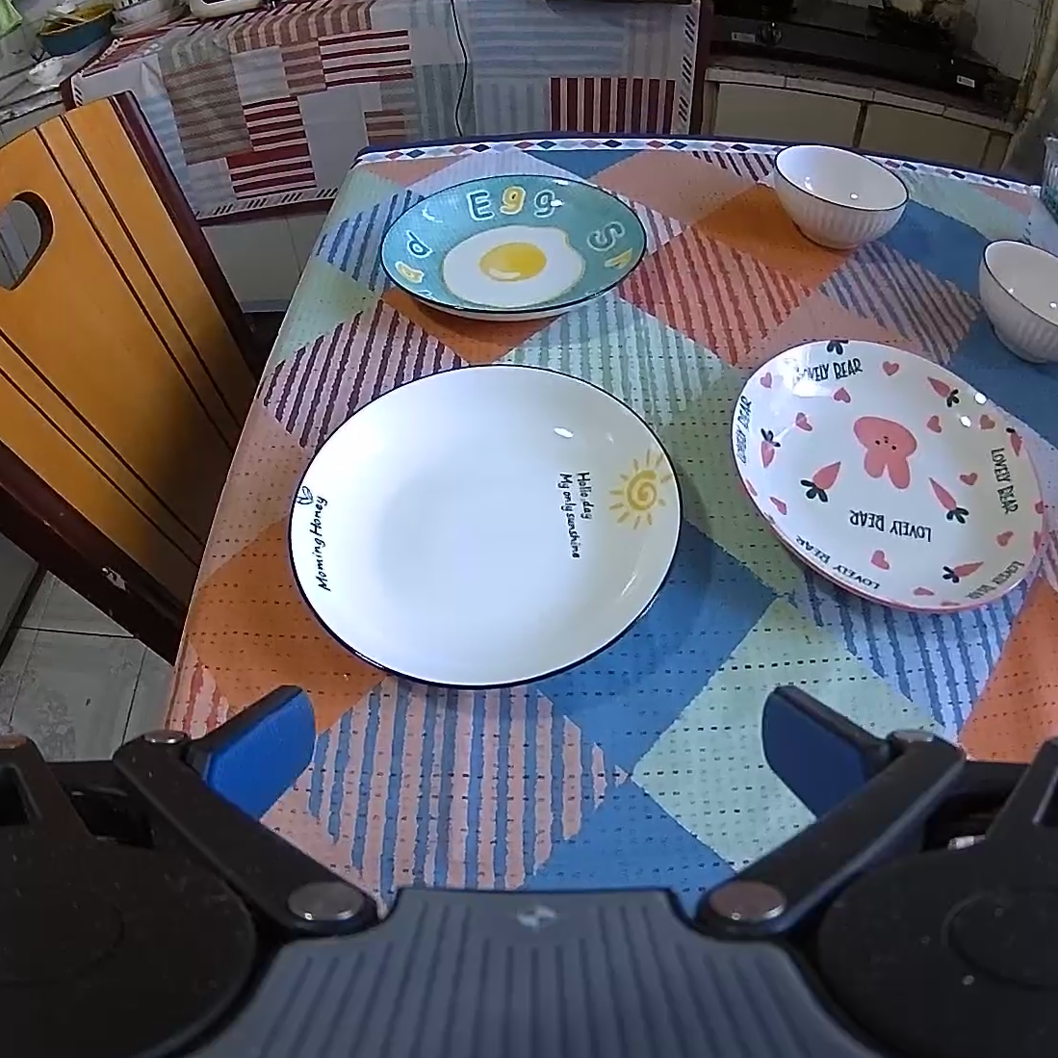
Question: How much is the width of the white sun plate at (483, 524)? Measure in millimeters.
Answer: 203 mm.

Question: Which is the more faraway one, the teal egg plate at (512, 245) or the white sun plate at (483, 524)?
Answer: The teal egg plate.

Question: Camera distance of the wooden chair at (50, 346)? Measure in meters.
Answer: 0.424 m.

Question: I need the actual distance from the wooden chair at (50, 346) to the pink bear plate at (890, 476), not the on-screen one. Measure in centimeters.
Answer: 57.5 cm.

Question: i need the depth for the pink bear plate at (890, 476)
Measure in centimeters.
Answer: 39.8 cm.

